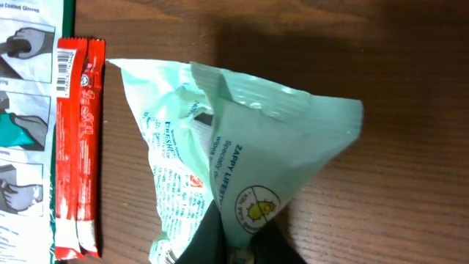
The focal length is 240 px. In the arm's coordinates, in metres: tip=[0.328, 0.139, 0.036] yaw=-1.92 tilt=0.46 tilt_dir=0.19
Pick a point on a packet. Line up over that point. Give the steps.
Packet: at (80, 53)
Spot straight below the gripper: (251, 187)
Gap right in the picture: about -0.112 m
Gap up in the picture: about 0.082 m
Picture right, in the arm's axes = (cos(yaw), sin(yaw)) = (cos(-1.92), sin(-1.92)) = (-0.342, -0.940)
Picture up, in the arm's axes = (-sin(yaw), cos(yaw)) = (0.940, -0.342)
Move = gap right * picture right + gap up * picture up = -0.112 * (-0.342, -0.940) + 0.082 * (0.940, -0.342) = (0.115, 0.077) m
New position = tip + move = (0.328, 0.139) + (0.115, 0.077) = (0.443, 0.216) m
Distance to move = sqrt(0.115^2 + 0.077^2) = 0.138 m
Lined up already (within 0.02 m)? 0.138 >= 0.02, so no
